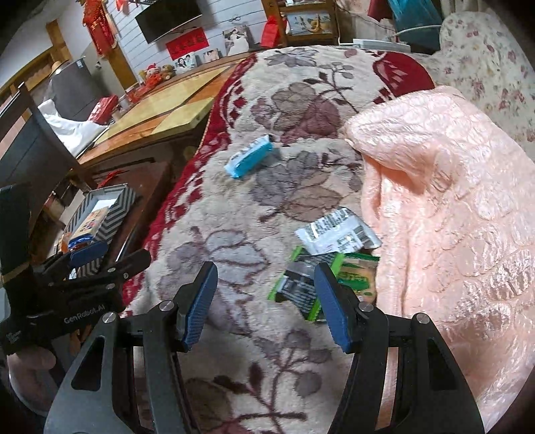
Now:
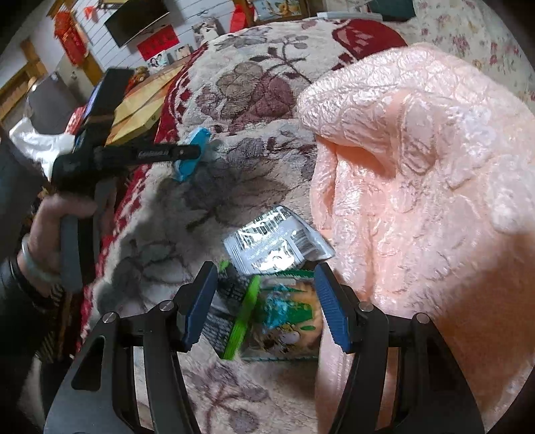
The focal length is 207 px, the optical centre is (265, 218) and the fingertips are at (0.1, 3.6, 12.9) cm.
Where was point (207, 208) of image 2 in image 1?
[275, 205]
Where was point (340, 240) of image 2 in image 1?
[387, 233]
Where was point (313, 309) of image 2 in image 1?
[369, 282]
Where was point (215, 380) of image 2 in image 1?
[286, 346]
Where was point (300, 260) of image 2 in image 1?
[360, 247]
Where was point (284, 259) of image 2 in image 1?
[349, 246]
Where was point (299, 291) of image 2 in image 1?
[360, 267]
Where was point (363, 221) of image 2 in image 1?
[403, 221]
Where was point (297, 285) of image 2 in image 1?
[359, 263]
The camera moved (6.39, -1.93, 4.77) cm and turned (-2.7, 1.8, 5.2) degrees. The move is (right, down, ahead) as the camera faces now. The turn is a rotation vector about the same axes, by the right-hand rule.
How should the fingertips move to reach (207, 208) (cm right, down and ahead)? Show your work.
Same point in image 1: (275, 205)
Lens distortion: small
Without the rotation = (275, 205) rotated by (2.7, -1.8, -5.2) degrees = (267, 195)
Shift in x = 267 - 207 = 60 px
Pixels from centre = 267 - 265 = 2 px
Depth = (focal length * move right - pixels from centre * move ahead) / shift = (207 * 6.39 - 2 * 4.77) / 60 = (1322.73 - 9.54) / 60 = 1313.19 / 60 = 21.9 cm
Right of the camera: about -6.3 cm
Down from the camera: about -1.1 cm
Offset = (right, down, depth) - fingertips = (-6.3, -1.1, 21.9) - (0.1, 3.6, 12.9) = (-6.4, -4.7, 9.0) cm
Would closing now pinch that exact spot? no
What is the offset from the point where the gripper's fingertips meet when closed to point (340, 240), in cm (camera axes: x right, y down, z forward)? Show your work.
Same point in image 1: (387, 233)
Lens distortion: too large to triangulate
Depth: about 13.3 cm
Right of the camera: about 5.1 cm
Down from the camera: about 1.5 cm
Offset = (right, down, depth) - fingertips = (5.1, 1.5, 13.3) - (0.1, 3.6, 12.9) = (5.0, -2.1, 0.4) cm
Would closing now pinch that exact spot? no
